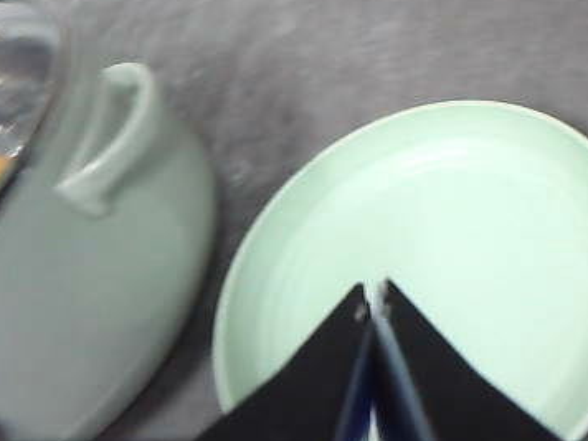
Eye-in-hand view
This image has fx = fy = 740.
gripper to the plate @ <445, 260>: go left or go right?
right
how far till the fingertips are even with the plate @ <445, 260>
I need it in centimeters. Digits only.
19.5
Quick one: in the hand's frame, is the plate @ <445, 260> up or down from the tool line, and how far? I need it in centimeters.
down 10.0
